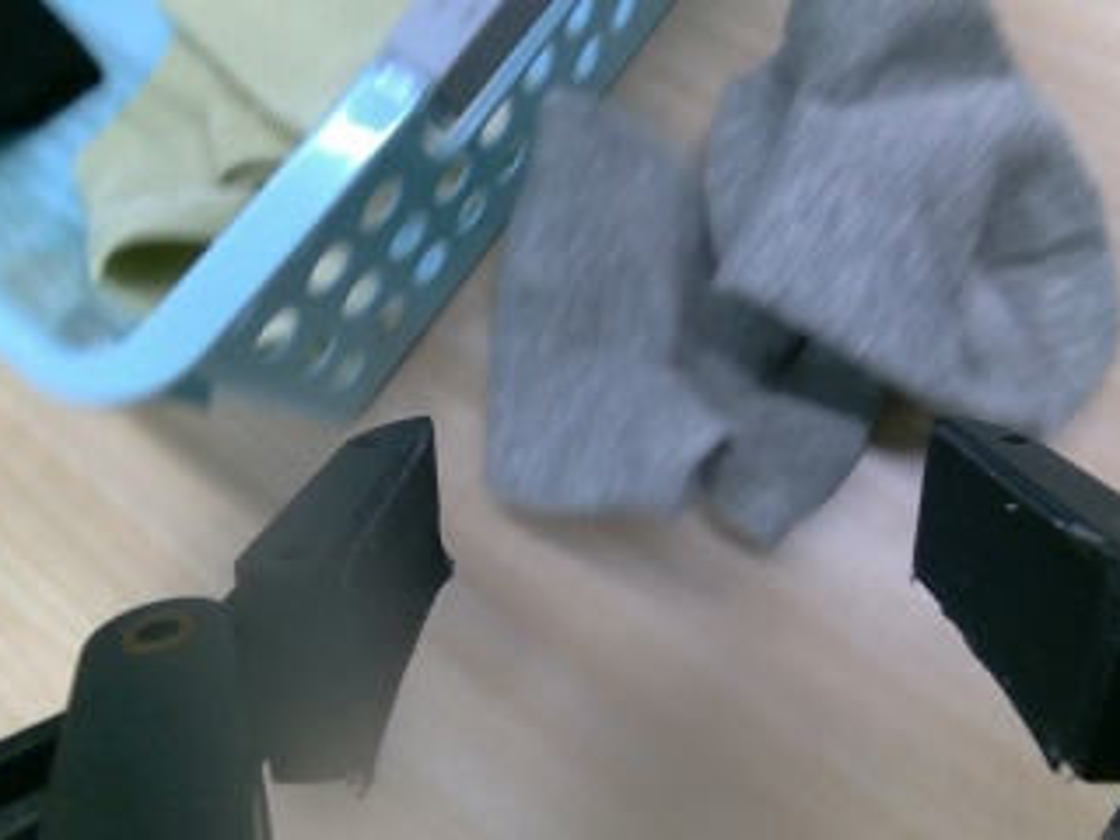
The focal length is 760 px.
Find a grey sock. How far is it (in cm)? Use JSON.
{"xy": [908, 236], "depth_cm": 14.8}
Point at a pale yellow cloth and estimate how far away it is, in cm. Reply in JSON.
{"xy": [264, 61], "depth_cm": 18.9}
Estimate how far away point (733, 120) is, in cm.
17.4
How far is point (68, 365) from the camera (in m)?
0.106
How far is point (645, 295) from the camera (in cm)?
15.0
